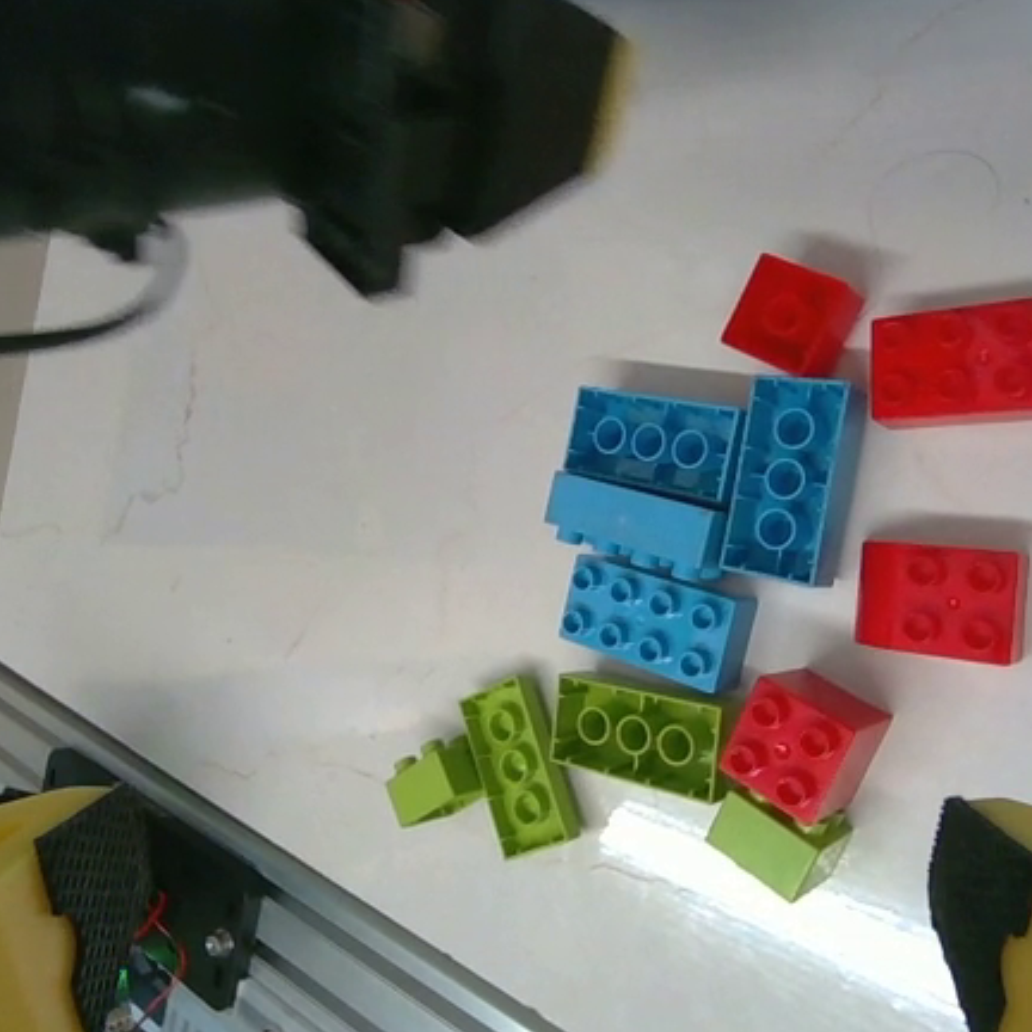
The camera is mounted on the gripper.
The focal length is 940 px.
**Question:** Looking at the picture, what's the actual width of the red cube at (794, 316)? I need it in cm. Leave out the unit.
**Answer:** 3.5

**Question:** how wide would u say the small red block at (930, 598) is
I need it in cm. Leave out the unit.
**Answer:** 3.1

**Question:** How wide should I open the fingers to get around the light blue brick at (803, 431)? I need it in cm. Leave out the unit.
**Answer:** 3.5

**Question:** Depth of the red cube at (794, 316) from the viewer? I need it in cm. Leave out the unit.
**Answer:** 29.6

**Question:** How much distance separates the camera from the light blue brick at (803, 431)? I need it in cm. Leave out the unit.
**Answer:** 29.7

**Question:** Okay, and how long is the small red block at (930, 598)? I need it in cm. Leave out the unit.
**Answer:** 4.5

